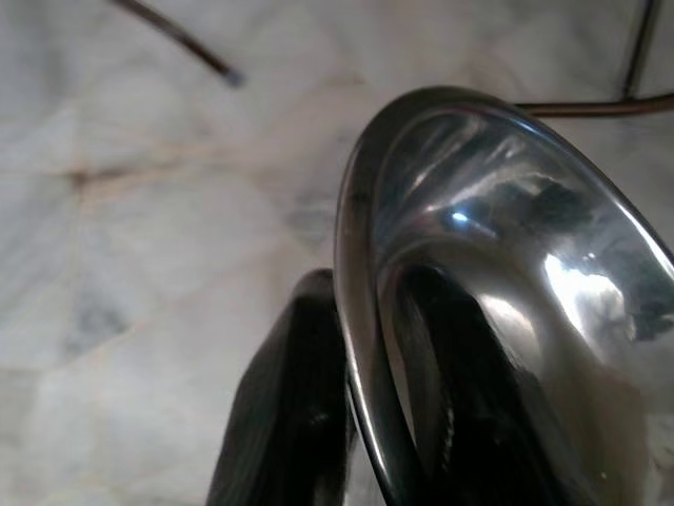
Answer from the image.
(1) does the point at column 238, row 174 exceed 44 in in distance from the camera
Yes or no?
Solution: No
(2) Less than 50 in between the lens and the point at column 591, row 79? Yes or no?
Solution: Yes
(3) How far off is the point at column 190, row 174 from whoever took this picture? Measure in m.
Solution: 0.831
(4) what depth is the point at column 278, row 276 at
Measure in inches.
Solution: 31.5
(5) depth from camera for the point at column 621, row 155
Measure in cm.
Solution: 82.3
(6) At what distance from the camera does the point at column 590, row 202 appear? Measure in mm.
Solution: 166
